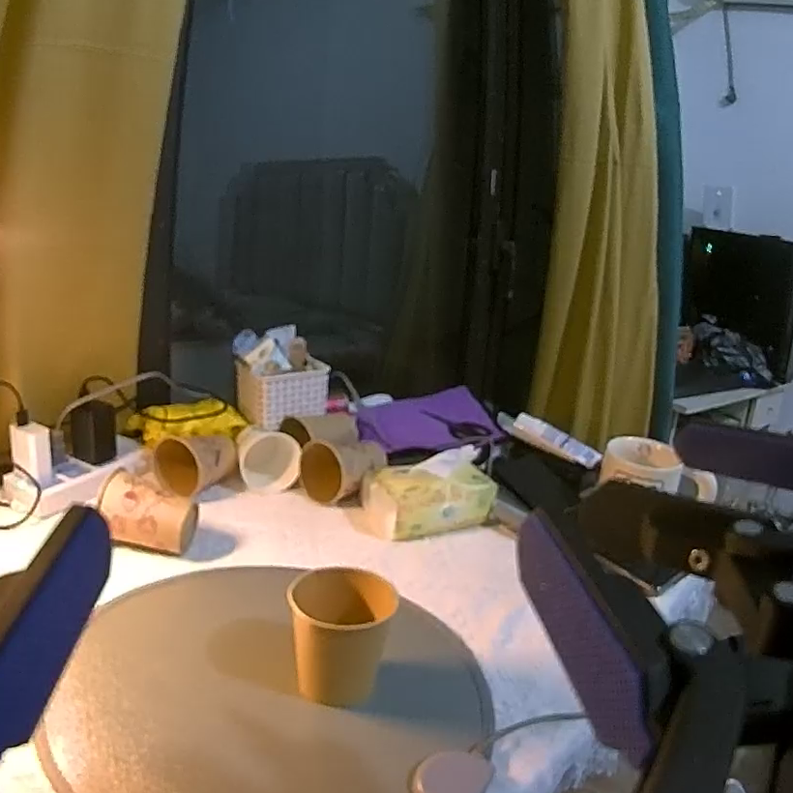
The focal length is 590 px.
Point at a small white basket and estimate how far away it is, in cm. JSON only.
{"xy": [267, 399], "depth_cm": 74.5}
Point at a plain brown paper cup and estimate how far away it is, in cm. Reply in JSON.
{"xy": [342, 609], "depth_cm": 38.4}
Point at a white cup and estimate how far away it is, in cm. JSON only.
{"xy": [638, 460], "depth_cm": 59.8}
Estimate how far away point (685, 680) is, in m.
0.066
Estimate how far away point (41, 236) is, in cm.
57.8
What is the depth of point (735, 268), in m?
1.576
